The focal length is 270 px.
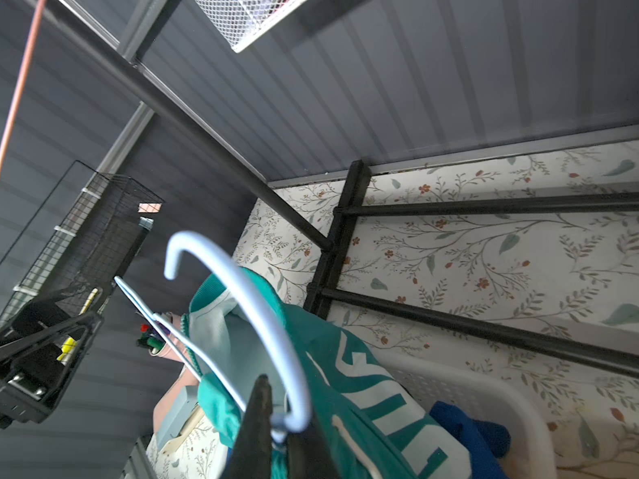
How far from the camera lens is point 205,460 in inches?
19.77

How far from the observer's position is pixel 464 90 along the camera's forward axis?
43.0 cm

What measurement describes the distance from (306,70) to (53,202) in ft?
1.847

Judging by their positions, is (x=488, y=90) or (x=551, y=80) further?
(x=488, y=90)

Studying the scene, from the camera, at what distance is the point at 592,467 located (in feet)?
0.923

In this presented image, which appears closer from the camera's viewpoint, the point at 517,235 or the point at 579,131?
the point at 517,235

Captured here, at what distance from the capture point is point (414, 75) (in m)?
0.430

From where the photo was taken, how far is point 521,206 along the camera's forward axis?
1.290ft

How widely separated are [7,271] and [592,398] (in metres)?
0.871

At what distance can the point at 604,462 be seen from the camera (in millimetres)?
280

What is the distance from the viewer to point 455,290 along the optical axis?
1.338 feet

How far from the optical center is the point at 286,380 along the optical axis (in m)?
0.069

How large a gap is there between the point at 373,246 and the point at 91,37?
465 millimetres

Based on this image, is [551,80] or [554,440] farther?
[551,80]

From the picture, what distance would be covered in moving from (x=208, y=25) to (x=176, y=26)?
7.4 centimetres

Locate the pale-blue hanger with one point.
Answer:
[276,329]

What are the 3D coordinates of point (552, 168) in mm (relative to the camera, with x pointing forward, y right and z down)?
(413, 309, -89)

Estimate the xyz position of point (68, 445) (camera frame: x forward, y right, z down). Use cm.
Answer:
(53.7, -55.4, 42.6)
